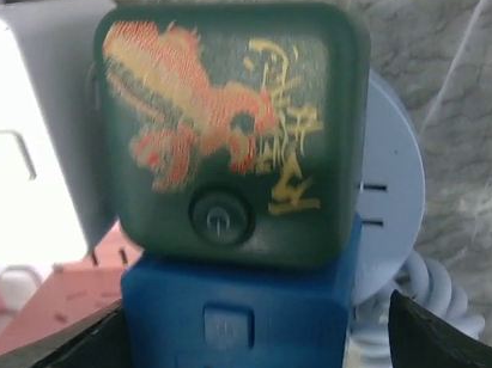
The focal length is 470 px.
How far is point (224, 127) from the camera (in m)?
0.097
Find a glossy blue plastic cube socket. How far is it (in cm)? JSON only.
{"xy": [238, 347], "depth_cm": 12.0}
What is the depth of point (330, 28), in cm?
8.8
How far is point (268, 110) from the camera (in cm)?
9.4
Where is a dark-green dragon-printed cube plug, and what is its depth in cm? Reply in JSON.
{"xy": [235, 102], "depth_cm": 9.5}
